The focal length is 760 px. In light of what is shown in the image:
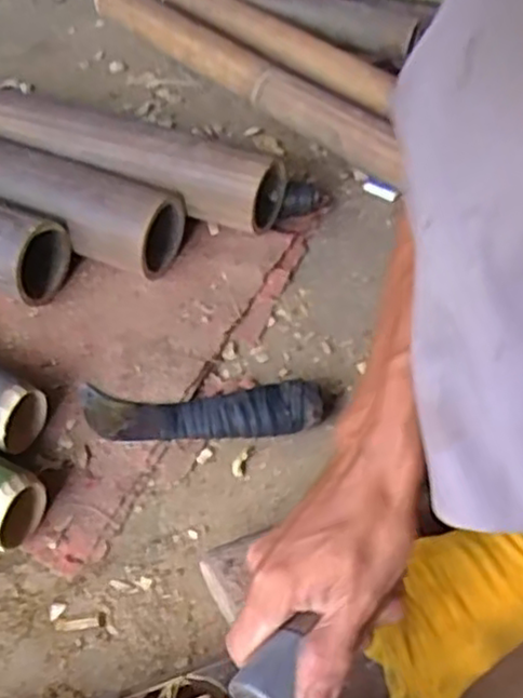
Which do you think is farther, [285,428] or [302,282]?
[302,282]

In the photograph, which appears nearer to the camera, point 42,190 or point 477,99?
point 477,99

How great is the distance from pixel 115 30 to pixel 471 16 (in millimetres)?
926

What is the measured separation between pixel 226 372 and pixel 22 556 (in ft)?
0.79

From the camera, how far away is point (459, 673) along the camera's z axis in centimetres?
42.7

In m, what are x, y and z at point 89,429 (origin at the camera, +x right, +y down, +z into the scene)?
(-0.148, 0.069, 0.631)

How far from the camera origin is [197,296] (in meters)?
0.73

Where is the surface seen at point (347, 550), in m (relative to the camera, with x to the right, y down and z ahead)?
(0.039, 0.092, 0.341)

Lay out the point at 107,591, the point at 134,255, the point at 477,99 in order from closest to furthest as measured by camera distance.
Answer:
the point at 477,99, the point at 107,591, the point at 134,255

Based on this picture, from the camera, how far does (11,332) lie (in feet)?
2.29

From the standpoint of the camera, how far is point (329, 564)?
33.9cm

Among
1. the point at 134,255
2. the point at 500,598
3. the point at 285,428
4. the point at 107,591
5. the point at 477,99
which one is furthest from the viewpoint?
the point at 134,255

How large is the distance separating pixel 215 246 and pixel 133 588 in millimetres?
354

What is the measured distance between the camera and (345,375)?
693mm

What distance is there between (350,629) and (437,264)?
0.19 meters

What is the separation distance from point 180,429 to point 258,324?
14.4cm

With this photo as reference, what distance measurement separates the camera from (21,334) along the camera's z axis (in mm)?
696

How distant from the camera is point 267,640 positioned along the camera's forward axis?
1.144 ft

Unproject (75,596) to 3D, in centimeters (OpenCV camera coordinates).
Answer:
(-14.1, 18.8, 54.8)

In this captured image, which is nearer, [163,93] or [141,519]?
[141,519]

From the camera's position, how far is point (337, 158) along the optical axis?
0.86m

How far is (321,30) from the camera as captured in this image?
0.97 m

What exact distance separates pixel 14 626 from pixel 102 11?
0.83 m
